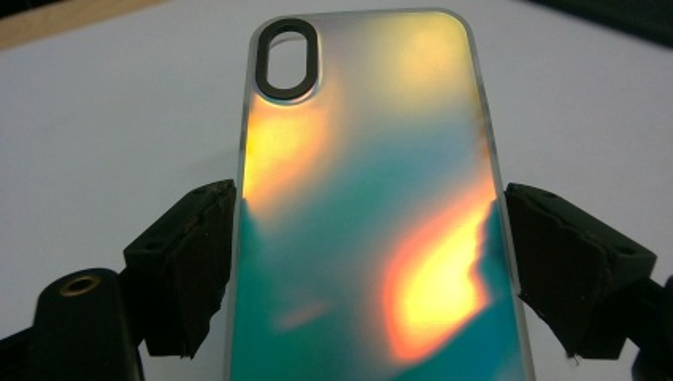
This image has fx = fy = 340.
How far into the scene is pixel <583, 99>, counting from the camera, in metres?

Estimated at 0.206 metres.

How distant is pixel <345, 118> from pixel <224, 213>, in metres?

0.038 metres or so.

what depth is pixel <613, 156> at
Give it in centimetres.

Close to 18.4 centimetres.

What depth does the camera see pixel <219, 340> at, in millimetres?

It's about 139 millimetres away.

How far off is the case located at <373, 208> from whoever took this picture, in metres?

Approximately 0.081 metres.

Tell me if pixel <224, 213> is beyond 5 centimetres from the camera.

yes

